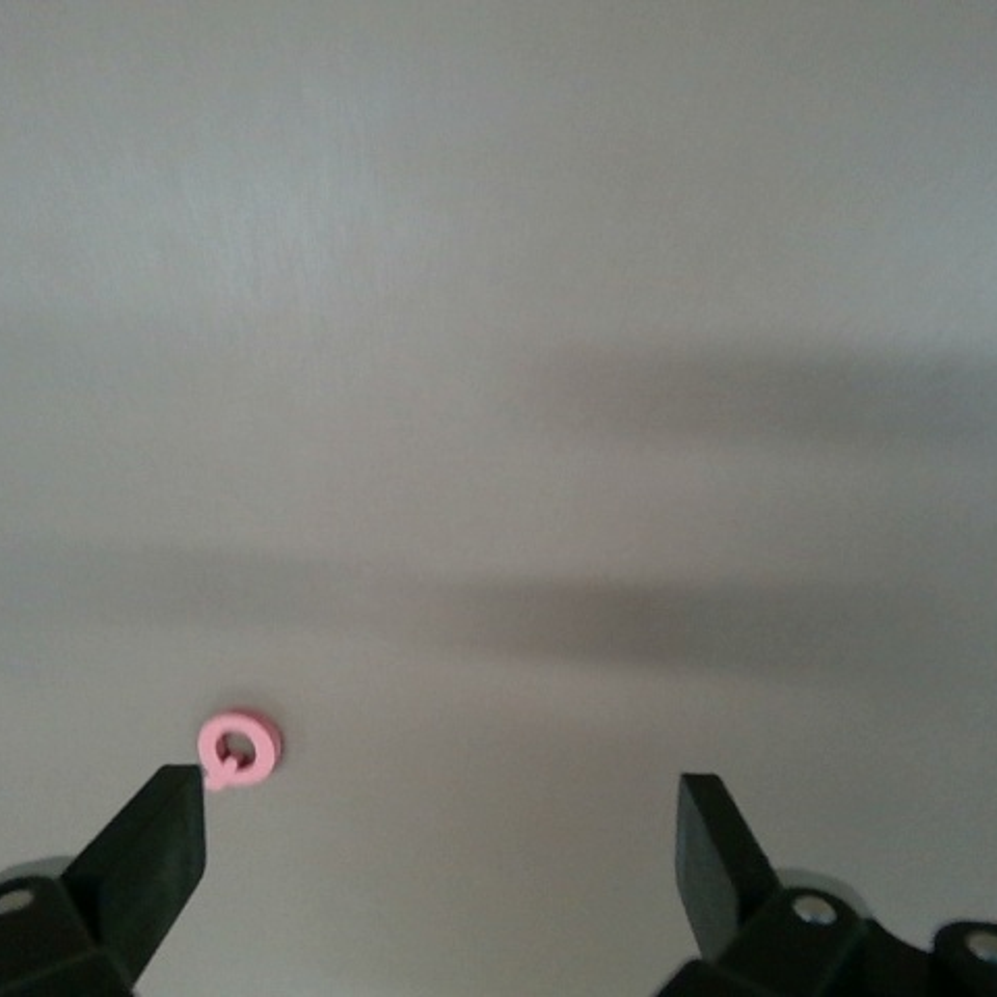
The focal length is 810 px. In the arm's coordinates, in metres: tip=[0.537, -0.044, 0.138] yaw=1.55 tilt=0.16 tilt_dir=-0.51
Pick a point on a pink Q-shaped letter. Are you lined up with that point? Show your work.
Pink Q-shaped letter: at (229, 767)
Spot straight below the gripper: (493, 584)
Error right in the picture ≈ -0.107 m
Error up in the picture ≈ -0.076 m
Picture right, in the arm's axes = (cos(yaw), sin(yaw)) = (cos(1.55), sin(1.55)) = (0.021, 1.000)
Picture up, in the arm's axes = (-sin(yaw), cos(yaw)) = (-1.000, 0.021)
Move = error right · picture right + error up · picture up = -0.107 · (0.021, 1.000) + (-0.076) · (-1.000, 0.021) = (0.074, -0.109) m
Goal = tip + move = (0.537, -0.044) + (0.074, -0.109) = (0.611, -0.153) m
Distance to move = √(0.074² + (-0.109)²) = 0.132 m
Lined up (within 0.02 m)? 0.132 ≥ 0.02, so no
